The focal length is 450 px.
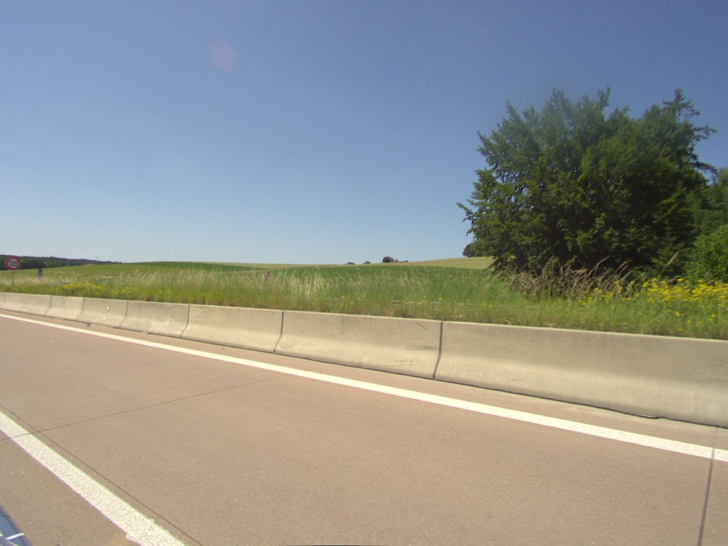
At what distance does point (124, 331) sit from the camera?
12870mm

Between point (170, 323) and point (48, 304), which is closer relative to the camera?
point (170, 323)

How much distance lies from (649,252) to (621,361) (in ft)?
110

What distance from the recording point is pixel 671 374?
4994 mm

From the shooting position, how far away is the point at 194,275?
13.0 m

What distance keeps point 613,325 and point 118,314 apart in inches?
514

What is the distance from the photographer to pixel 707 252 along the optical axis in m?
29.8

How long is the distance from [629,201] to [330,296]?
3599 cm

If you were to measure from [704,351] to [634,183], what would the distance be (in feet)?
127

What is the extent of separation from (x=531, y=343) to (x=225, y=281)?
26.6ft

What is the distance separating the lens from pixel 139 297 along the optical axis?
1329 centimetres

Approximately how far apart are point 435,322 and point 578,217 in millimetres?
32303

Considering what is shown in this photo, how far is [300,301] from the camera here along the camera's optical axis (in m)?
9.41

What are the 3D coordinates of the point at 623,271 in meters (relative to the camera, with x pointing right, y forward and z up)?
(18.31, 33.30, 0.11)

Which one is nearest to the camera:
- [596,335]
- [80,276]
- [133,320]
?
[596,335]

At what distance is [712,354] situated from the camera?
4.86 metres

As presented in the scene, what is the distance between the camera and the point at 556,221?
37.3 metres

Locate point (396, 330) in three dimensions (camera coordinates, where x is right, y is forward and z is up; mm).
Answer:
(509, 7163, -876)

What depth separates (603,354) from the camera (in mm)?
5425

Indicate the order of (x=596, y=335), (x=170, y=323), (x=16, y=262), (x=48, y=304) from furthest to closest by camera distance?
(x=16, y=262), (x=48, y=304), (x=170, y=323), (x=596, y=335)

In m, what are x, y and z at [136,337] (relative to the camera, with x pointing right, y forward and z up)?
(-5.92, 11.49, -1.63)

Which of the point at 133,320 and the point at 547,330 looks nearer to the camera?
the point at 547,330

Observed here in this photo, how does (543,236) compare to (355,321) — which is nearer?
(355,321)
